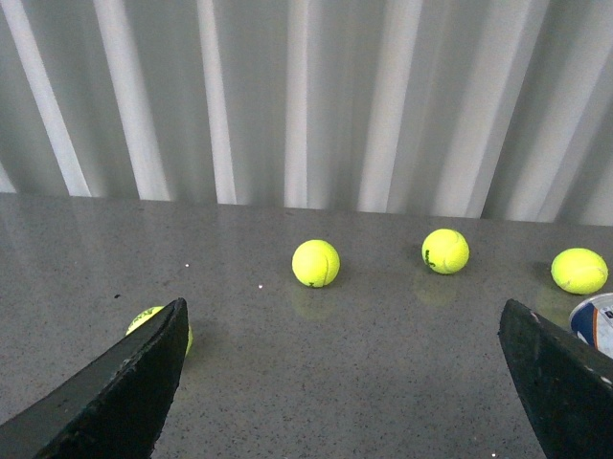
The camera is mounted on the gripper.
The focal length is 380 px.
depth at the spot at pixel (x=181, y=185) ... 76 centimeters
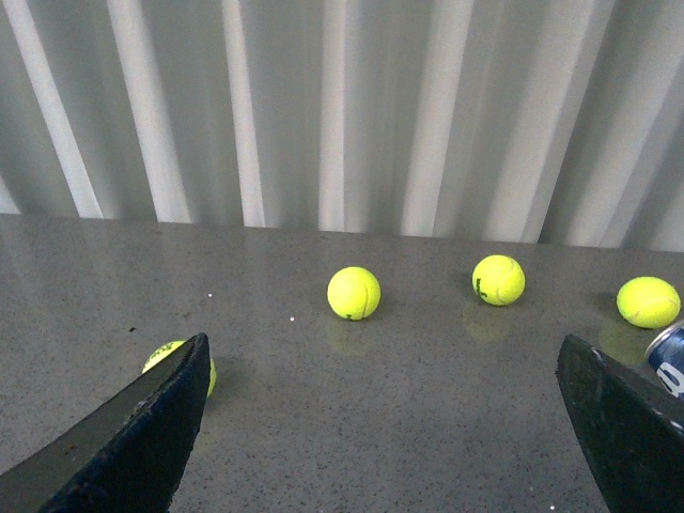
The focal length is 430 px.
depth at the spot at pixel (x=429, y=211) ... 72 centimeters
